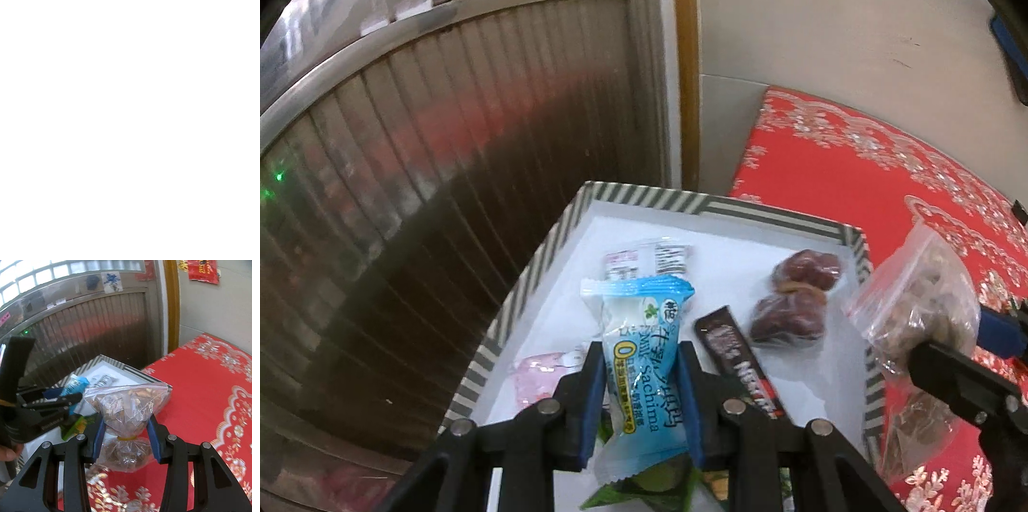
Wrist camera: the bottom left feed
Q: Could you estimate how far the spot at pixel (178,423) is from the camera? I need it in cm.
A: About 19.1 cm
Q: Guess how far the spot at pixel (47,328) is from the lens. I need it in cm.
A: About 26.2 cm
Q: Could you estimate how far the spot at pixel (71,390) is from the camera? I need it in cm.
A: About 19.4 cm
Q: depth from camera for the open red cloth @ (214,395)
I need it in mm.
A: About 215 mm
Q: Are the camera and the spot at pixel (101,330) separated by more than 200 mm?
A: Yep
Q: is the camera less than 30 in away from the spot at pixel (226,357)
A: Yep
